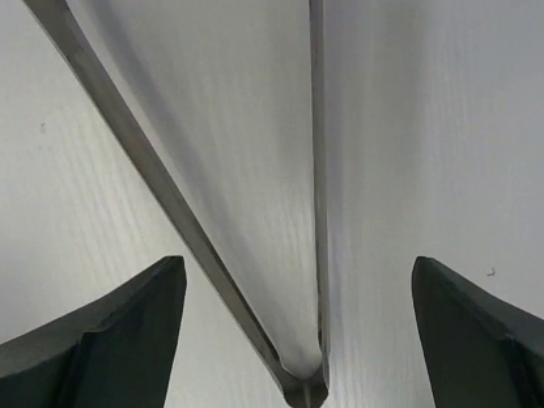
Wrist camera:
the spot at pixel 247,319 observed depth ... 24.7 cm.
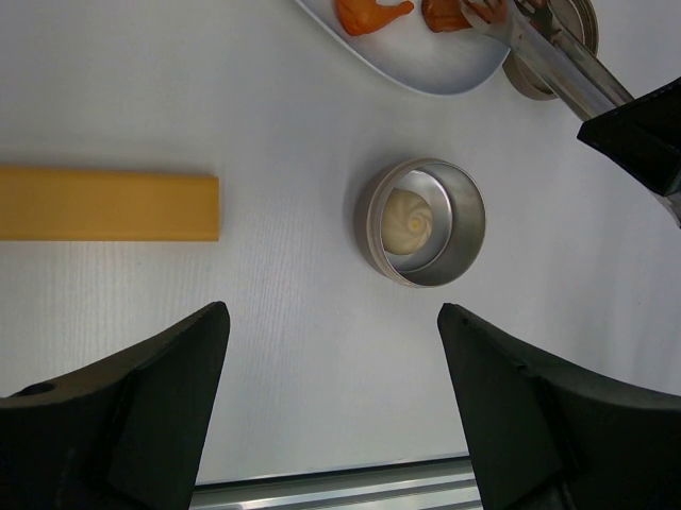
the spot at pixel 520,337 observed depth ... 48.2 cm.
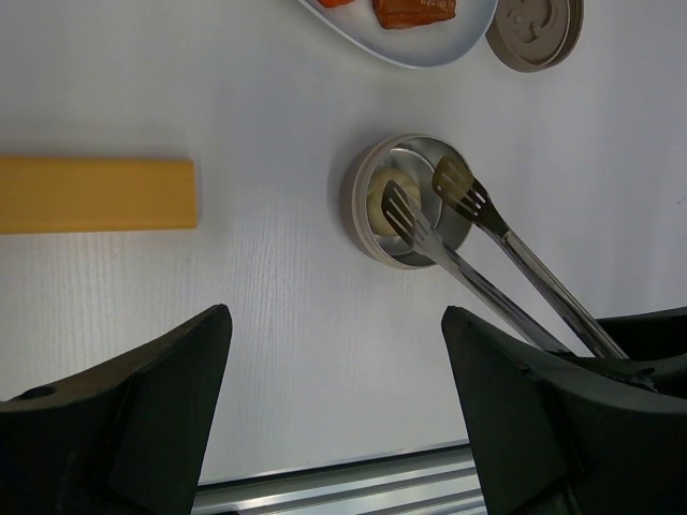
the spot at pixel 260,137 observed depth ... 34.3 cm.
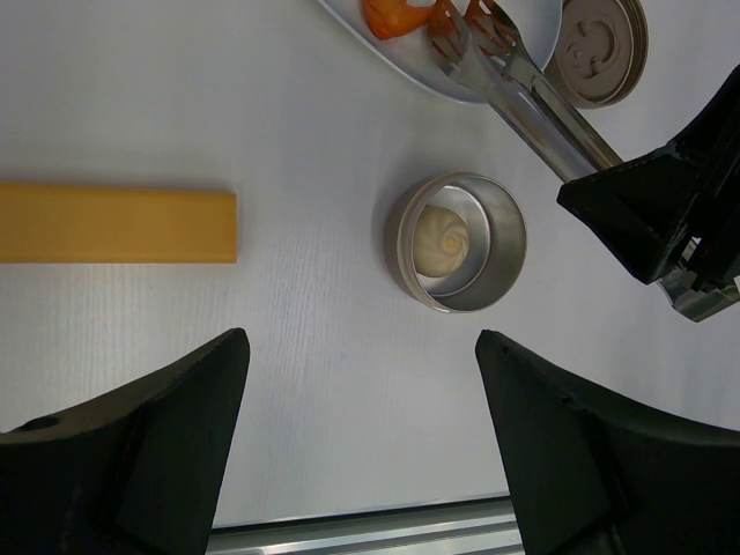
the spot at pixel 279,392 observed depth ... 37.5 cm.
